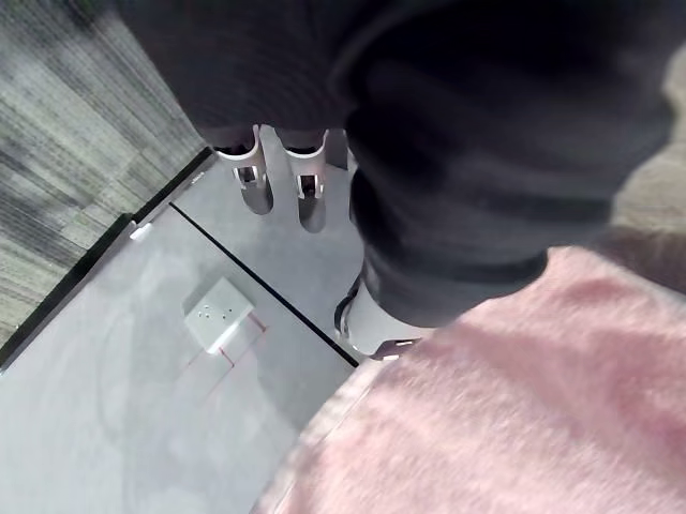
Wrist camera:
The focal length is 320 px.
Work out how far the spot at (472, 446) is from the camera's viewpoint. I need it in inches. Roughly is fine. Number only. 8
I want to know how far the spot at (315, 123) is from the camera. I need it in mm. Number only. 71
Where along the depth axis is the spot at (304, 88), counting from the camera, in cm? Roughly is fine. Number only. 6
